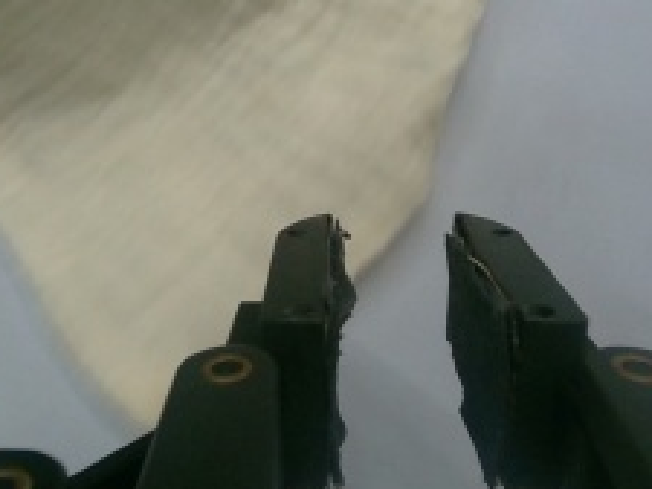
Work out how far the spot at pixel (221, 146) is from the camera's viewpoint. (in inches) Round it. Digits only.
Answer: 7
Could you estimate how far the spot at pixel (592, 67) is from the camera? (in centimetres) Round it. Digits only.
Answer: 19
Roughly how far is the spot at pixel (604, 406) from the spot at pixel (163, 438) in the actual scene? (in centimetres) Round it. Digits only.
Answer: 4
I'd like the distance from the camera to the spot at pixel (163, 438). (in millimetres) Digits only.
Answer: 61
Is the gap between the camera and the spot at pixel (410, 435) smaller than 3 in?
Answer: Nope.
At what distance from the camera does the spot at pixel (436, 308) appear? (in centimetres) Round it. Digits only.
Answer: 16
